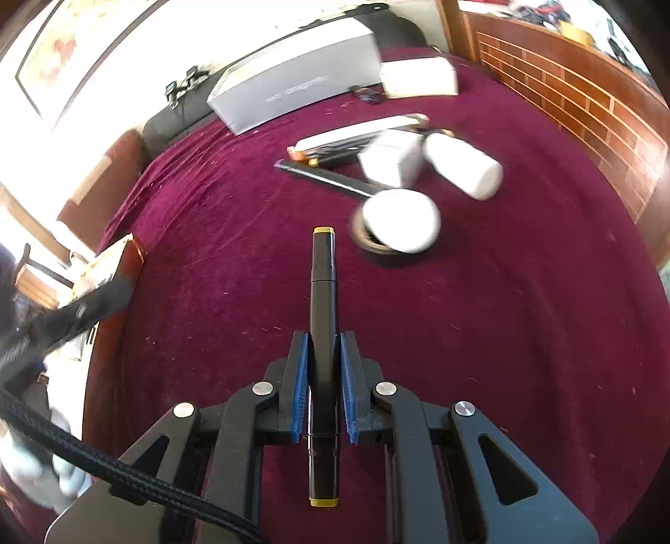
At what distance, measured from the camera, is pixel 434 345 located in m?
0.135

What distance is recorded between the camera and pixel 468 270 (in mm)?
149

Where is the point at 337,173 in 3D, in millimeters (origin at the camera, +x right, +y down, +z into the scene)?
(13, -95, 229)

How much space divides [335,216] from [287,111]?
28.9cm

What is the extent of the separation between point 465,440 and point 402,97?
38.5 cm

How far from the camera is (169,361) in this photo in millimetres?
204

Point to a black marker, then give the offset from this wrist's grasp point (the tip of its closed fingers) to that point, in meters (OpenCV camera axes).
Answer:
(322, 284), offset (-0.001, -0.032, -0.002)

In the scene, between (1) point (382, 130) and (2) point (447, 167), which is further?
(1) point (382, 130)

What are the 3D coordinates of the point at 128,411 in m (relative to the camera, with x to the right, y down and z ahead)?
(-0.214, 0.151, 0.190)

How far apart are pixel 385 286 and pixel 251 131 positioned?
1.294ft

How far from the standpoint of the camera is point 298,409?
71 millimetres

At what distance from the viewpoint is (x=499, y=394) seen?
0.105 m

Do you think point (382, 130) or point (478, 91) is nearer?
point (382, 130)

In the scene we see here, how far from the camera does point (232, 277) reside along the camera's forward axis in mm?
225

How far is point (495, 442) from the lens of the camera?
0.160 ft

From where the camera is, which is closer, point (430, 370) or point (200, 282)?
point (430, 370)

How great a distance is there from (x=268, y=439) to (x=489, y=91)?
439 millimetres

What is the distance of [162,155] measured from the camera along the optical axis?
0.622 m
